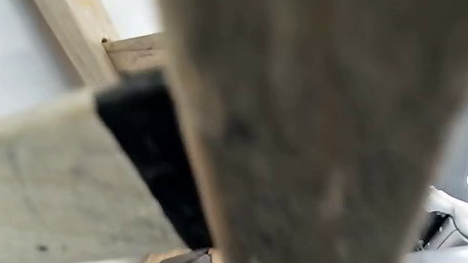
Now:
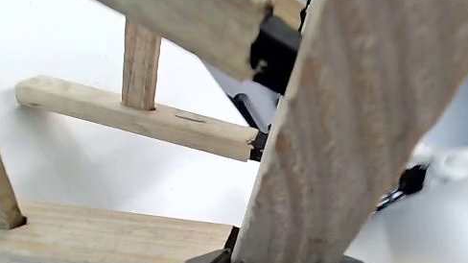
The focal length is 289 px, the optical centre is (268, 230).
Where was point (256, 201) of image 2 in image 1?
moved
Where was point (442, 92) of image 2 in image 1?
moved
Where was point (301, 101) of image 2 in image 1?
moved
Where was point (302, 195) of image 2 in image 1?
moved
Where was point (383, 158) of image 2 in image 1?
moved
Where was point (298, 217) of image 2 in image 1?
moved
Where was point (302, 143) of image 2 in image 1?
moved
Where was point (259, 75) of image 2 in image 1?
moved
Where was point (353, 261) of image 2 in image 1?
on the gripper
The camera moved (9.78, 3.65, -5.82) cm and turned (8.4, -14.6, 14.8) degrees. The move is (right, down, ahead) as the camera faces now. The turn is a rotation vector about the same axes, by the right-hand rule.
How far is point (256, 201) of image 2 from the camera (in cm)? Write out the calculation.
Match in image 1: it moved, so can't triangulate
Estimated depth ≈ 7.4 cm
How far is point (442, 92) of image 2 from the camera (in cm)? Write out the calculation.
Match in image 1: it moved, so can't triangulate
Estimated depth ≈ 6.0 cm
